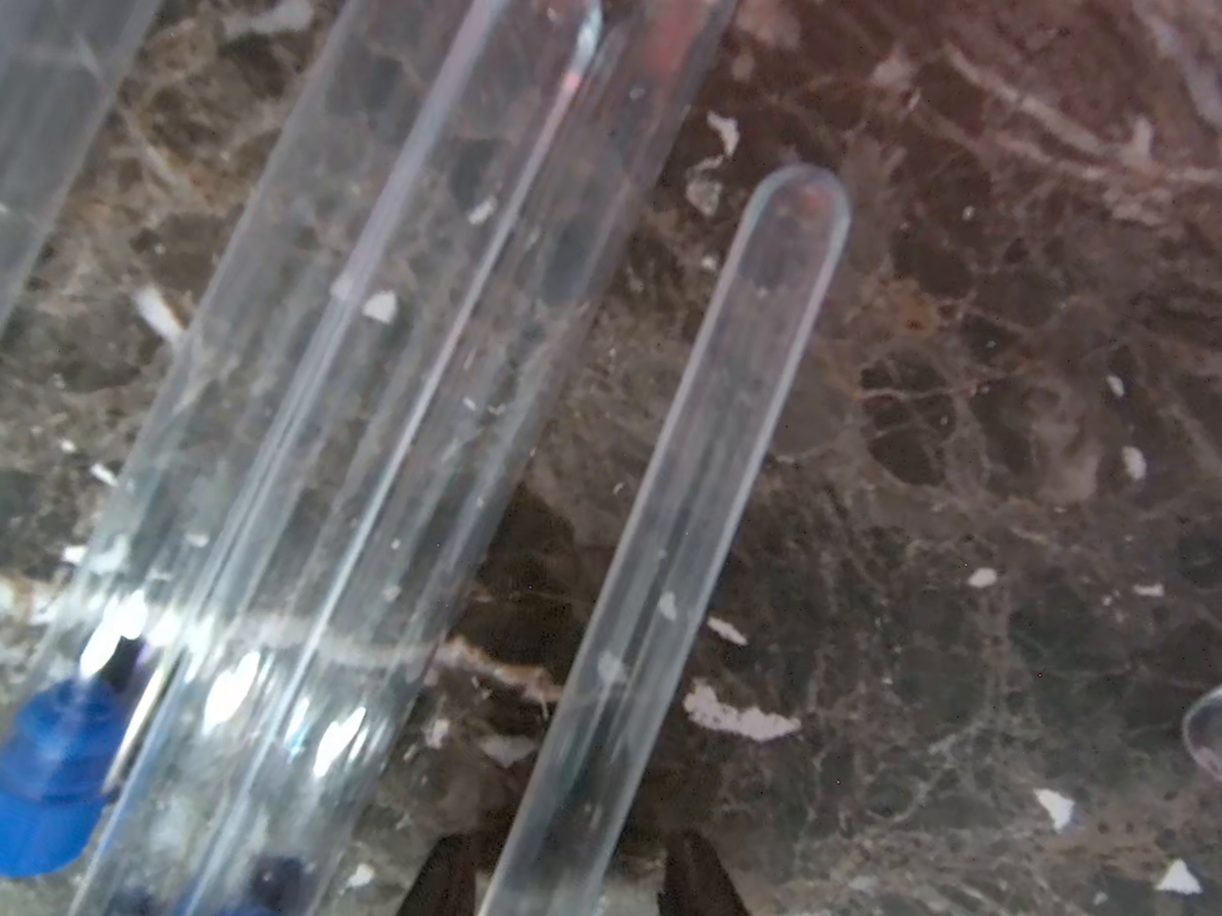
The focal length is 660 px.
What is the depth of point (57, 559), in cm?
9.3
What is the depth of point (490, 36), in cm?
8.8
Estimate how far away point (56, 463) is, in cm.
9.1
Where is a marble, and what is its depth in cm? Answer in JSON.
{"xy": [1152, 413], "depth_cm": 10.3}
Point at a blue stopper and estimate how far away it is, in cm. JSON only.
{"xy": [34, 805], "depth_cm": 8.5}
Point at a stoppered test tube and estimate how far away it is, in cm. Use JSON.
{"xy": [792, 233], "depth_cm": 9.5}
